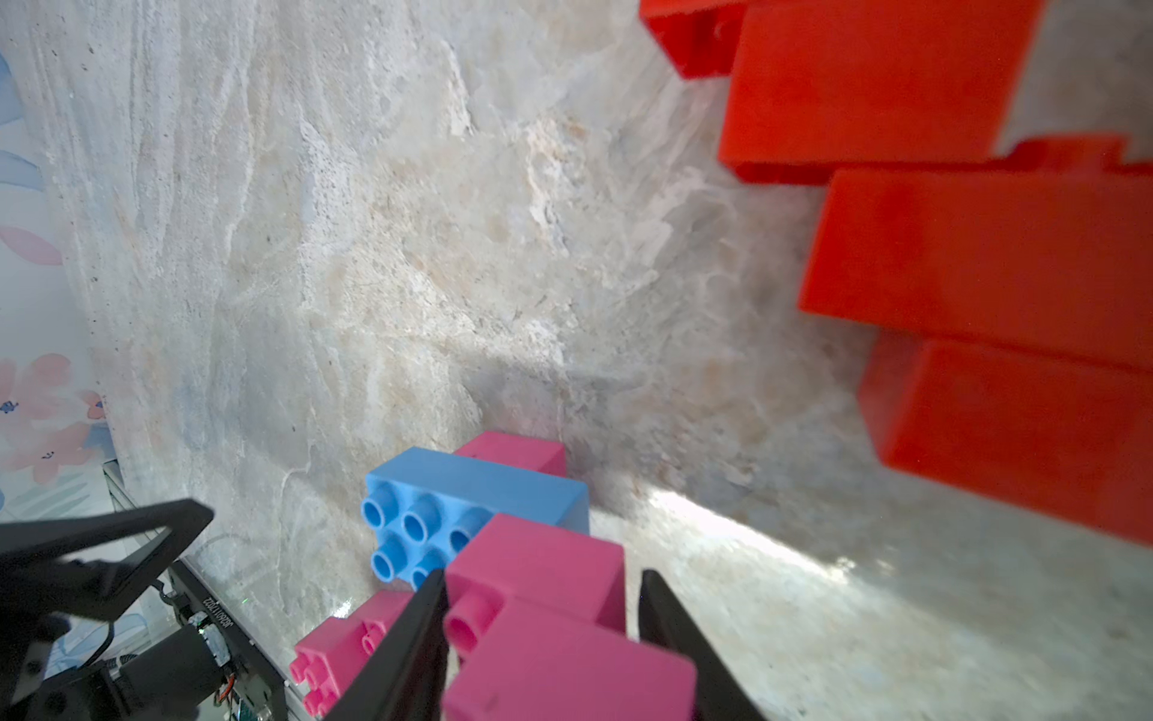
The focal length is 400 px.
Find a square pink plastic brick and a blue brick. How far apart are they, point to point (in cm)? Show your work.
Square pink plastic brick: pixel (530, 454), depth ≈ 12.6 cm
Blue brick: pixel (438, 494), depth ≈ 10.8 cm
Offset across the image ≈ 2.4 cm
Depth offset = 12.6 - 10.8 = 1.8 cm
Distance = sqrt(offset across the image^2 + depth offset^2) = sqrt(2.4^2 + 1.8^2) = 3.0 cm
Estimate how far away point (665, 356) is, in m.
0.107
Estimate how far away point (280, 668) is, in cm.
32.5
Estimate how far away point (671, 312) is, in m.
0.103
